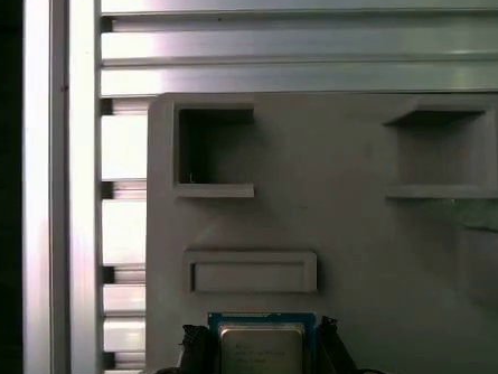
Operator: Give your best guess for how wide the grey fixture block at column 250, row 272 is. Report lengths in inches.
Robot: 0.7
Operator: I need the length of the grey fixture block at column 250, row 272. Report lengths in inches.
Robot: 2.2
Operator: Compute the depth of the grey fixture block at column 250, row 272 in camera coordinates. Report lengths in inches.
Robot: 7.6
